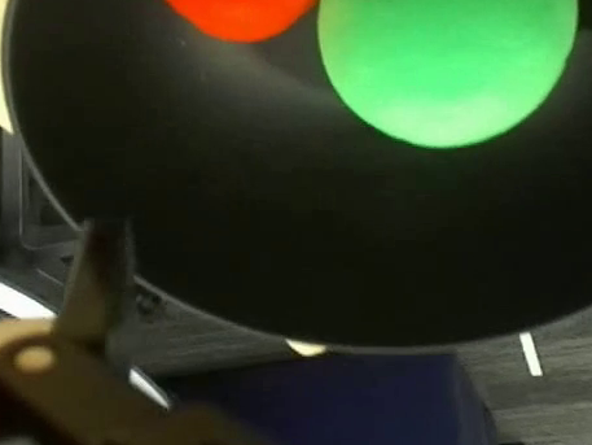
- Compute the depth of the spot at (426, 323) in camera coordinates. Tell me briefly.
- About 25.7 cm.
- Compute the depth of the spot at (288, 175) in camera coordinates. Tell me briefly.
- About 27.4 cm.
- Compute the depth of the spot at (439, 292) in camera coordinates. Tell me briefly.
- About 26.0 cm.
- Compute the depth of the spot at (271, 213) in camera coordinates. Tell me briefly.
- About 27.0 cm.
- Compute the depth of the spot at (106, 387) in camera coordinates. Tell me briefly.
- About 10.2 cm.
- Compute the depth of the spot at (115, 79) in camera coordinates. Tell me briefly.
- About 24.2 cm.
